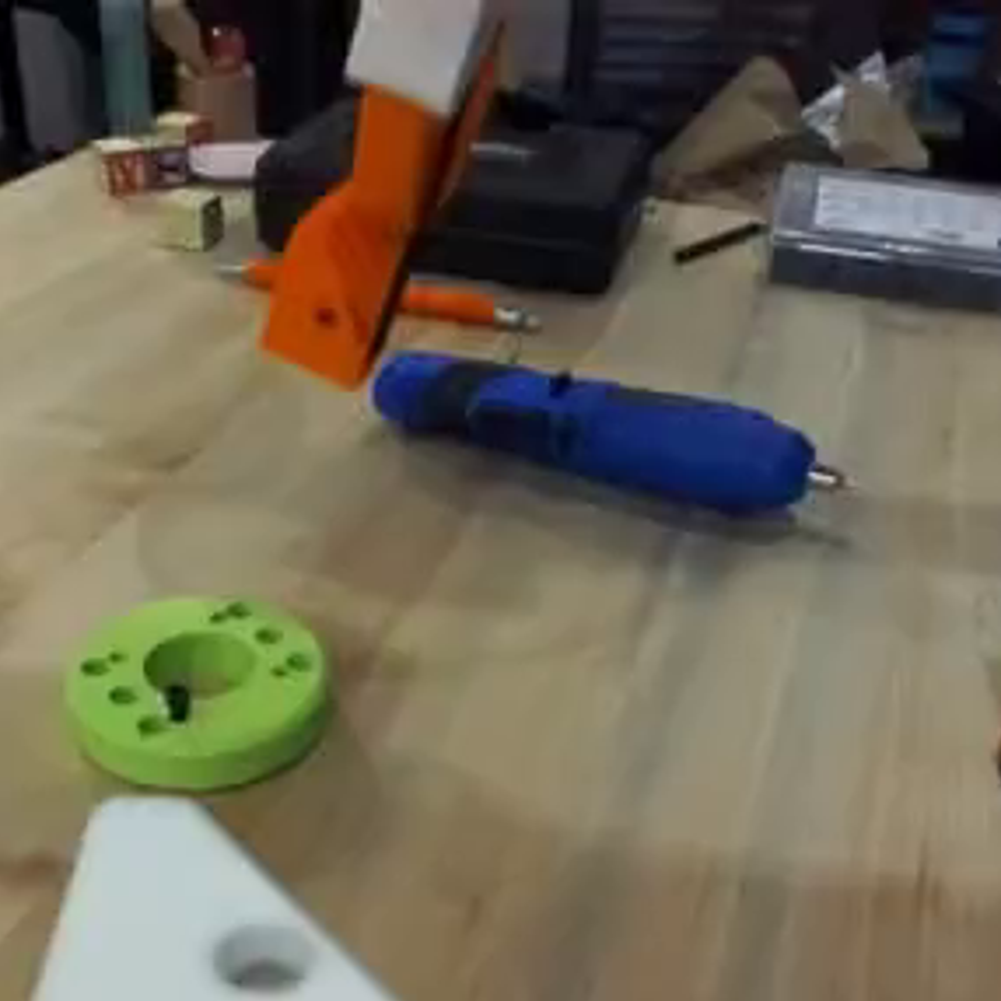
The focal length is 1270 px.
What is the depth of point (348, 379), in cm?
43.6
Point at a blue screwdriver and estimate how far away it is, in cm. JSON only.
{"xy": [698, 453], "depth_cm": 55.0}
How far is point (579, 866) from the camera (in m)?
0.39
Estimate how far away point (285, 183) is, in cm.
79.0
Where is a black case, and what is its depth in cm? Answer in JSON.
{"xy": [533, 225], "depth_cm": 76.8}
